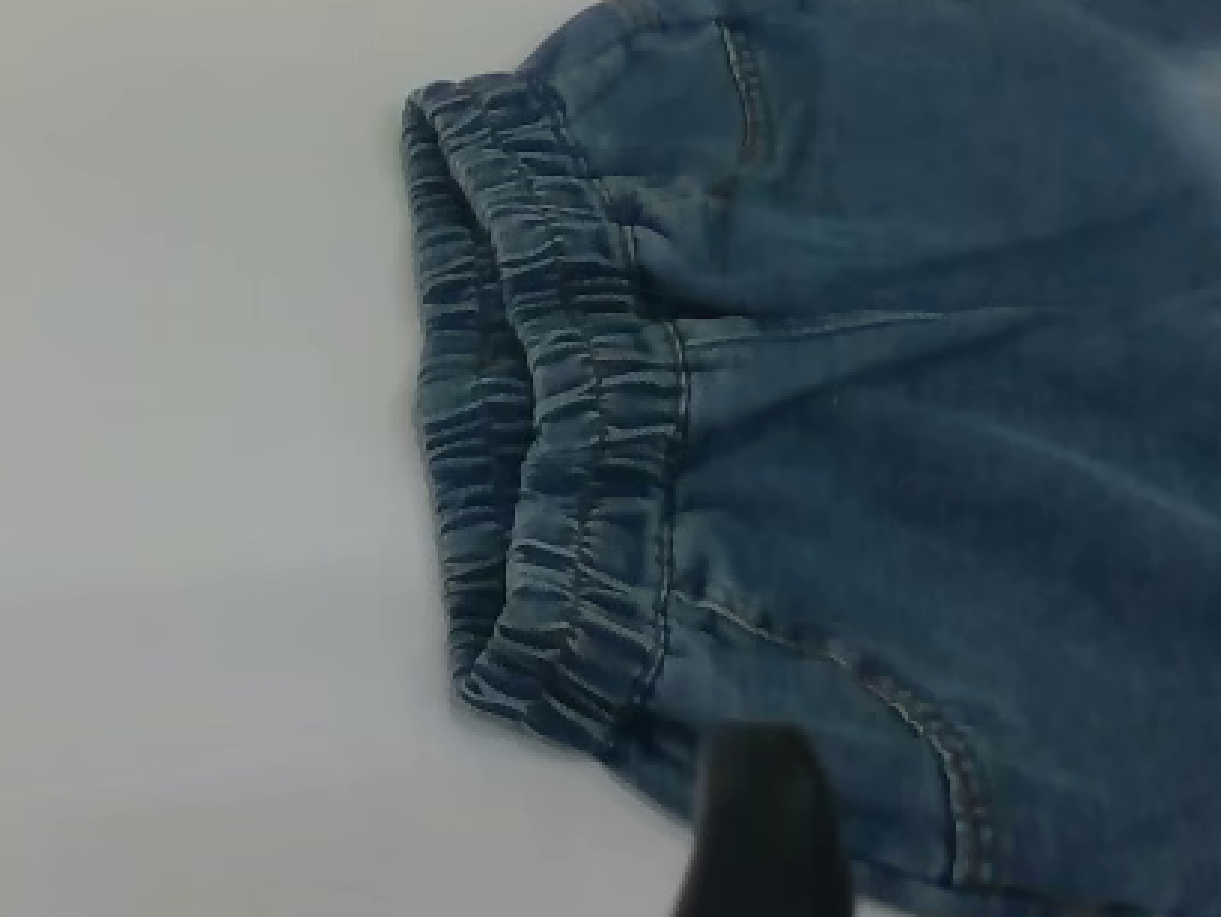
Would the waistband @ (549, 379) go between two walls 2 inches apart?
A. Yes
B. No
B
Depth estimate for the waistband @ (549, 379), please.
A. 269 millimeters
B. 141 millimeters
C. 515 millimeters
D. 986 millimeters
C
